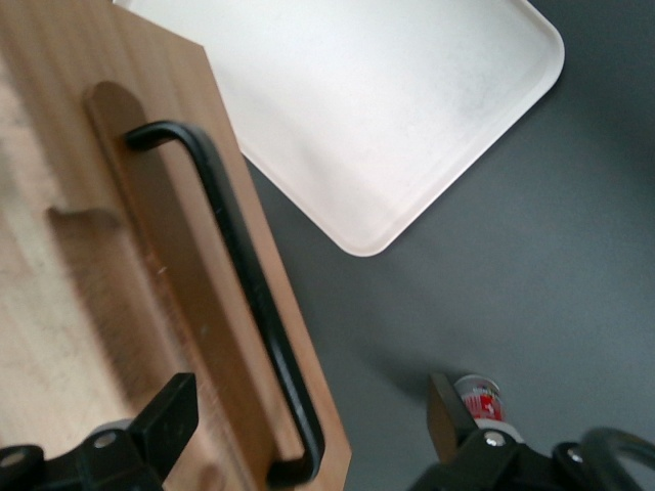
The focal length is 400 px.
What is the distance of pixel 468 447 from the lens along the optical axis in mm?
93

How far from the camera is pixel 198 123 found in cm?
23.3

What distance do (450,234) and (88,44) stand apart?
0.327 metres

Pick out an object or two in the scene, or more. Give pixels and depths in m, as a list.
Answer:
- handle (247,287): 0.155 m

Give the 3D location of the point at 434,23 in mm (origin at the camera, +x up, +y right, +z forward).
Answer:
(197, 90, 346)

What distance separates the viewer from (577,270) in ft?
1.225

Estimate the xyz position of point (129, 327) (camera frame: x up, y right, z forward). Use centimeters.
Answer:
(-3.0, -7.4, 14.3)

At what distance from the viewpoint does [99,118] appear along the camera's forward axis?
15.1 centimetres

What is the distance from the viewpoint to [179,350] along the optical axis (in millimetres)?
159

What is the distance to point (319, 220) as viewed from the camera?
418mm

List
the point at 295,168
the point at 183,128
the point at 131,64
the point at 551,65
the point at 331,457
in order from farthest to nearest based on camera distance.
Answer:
1. the point at 295,168
2. the point at 551,65
3. the point at 331,457
4. the point at 131,64
5. the point at 183,128

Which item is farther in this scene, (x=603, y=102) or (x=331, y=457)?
(x=603, y=102)

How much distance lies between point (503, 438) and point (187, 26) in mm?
449

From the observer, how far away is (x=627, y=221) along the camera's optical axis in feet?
1.156

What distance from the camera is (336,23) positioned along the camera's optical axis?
36.5cm

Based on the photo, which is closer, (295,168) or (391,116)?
(391,116)

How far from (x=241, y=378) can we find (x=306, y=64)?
310 millimetres

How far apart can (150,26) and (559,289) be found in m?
0.398
